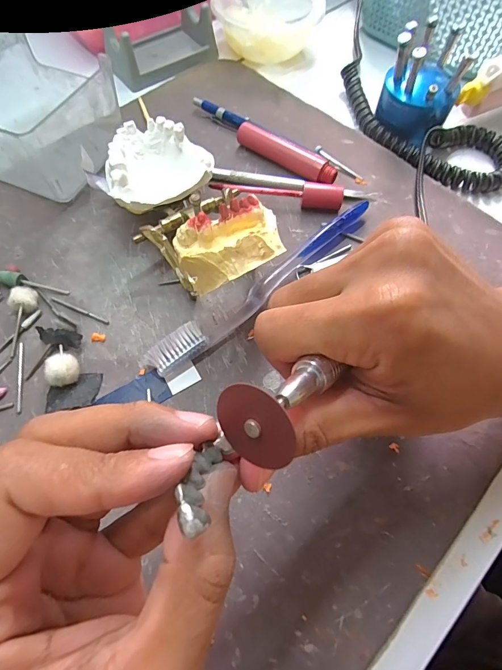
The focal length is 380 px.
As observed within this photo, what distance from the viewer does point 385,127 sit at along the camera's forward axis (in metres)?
0.310

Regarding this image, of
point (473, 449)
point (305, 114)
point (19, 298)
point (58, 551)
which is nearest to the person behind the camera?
point (58, 551)

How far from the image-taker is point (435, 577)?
0.614ft

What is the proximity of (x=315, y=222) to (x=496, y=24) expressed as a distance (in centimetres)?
23.6

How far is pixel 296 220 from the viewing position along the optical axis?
0.282 metres

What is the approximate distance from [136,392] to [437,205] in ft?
0.855

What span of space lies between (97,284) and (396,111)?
0.885 feet

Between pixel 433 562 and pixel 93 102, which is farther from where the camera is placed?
pixel 93 102

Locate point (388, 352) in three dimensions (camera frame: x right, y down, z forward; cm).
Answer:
(4.2, 0.6, 11.5)

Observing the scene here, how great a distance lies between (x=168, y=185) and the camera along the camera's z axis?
24.8cm

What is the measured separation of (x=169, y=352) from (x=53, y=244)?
12.8cm

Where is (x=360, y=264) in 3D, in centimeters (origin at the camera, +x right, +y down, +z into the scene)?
(3.8, -2.4, 12.9)

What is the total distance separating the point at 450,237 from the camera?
27.9 centimetres

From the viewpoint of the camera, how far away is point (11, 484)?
85 millimetres

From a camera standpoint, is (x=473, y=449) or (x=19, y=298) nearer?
(x=473, y=449)

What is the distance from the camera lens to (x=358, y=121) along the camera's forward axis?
32.6cm

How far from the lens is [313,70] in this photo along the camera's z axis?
0.369 m

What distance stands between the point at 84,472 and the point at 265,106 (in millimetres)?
350

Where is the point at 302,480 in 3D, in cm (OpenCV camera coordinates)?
(2.8, 7.9, 20.3)

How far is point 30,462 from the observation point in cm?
8.9

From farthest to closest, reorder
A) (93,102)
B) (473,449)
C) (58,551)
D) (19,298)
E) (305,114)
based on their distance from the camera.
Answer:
(305,114) → (93,102) → (19,298) → (473,449) → (58,551)

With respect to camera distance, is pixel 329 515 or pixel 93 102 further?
pixel 93 102

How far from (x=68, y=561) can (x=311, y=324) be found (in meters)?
0.106
